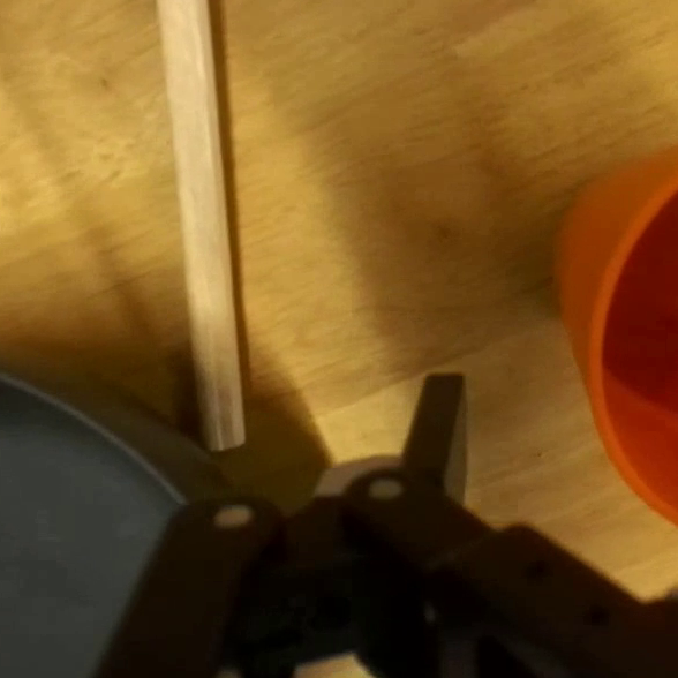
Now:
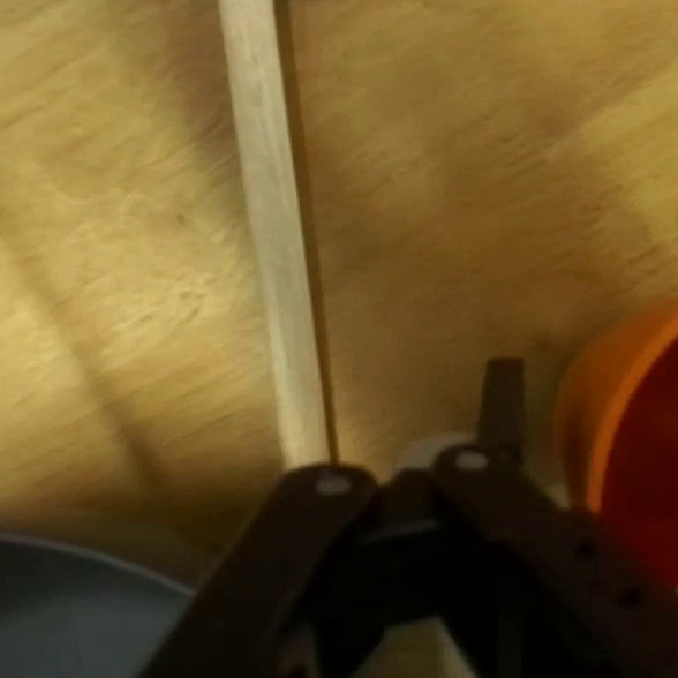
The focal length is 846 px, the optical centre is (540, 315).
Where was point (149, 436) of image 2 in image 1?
[72, 288]
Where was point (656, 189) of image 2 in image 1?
[561, 92]
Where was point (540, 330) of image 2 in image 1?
[442, 218]
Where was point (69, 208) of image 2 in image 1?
out of view
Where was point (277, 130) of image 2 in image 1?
[196, 2]
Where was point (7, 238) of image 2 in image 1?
out of view
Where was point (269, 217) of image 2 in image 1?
[185, 86]
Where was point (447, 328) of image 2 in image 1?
[355, 208]
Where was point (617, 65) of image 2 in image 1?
out of view
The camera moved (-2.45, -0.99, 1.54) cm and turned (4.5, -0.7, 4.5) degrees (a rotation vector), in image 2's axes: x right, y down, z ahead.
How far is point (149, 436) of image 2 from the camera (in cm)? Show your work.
Match in image 1: (72, 288)
Lens distortion: small
With the camera's turn undone = (72, 288) rotated by (-4.5, 0.7, -4.5) degrees = (86, 391)
Parallax in x = 86 - 149 = -63 px
Pixels from centre = 86 - 540 = -454 px
Depth = (focal length × move right - pixels from centre × move ahead) / parallax = (846 × (-2.45) - (-454) × 1.54) / (-63) = (-2072.7 - (-699.16)) / (-63) = -1373.54 / (-63) = 21.8 cm
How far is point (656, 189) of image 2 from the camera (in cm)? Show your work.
Match in image 1: (561, 92)
Lens distortion: small
With the camera's turn undone = (561, 92) rotated by (-4.5, 0.7, -4.5) degrees = (556, 160)
Parallax in x = 556 - 656 = -100 px
Pixels from centre = 556 - 540 = 16 px
Depth = (focal length × move right - pixels from centre × move ahead) / parallax = (846 × (-2.45) - 16 × 1.54) / (-100) = (-2072.7 - 24.64) / (-100) = -2097.34 / (-100) = 21.0 cm
